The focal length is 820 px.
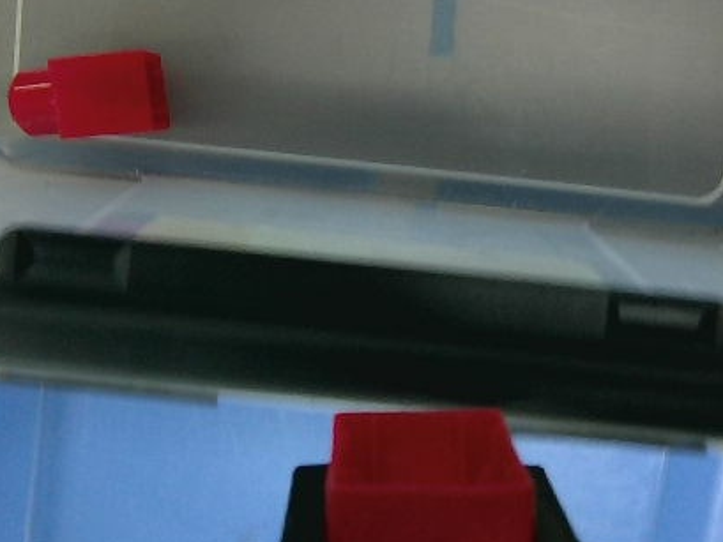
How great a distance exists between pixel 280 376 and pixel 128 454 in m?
0.212

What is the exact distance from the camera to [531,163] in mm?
350

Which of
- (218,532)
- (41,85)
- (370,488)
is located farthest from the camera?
(218,532)

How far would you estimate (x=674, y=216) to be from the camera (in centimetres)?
35.5

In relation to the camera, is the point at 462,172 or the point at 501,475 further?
the point at 462,172

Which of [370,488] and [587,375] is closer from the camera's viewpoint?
[370,488]

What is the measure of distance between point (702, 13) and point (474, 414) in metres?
0.263

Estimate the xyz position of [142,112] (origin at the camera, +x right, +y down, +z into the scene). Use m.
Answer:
(-0.085, -0.062, 0.313)

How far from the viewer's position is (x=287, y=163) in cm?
34.9

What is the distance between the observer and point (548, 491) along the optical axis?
0.149 metres

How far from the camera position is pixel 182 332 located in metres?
0.188

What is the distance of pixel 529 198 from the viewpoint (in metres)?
0.353

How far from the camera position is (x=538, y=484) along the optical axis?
14.9 centimetres

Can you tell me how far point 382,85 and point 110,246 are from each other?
0.180 metres

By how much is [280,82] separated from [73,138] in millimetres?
86

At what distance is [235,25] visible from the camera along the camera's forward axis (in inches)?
13.22

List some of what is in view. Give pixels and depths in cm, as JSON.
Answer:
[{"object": "red block", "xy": [426, 491], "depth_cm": 12.9}]

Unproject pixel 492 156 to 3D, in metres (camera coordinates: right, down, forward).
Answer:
(0.056, -0.049, 0.349)
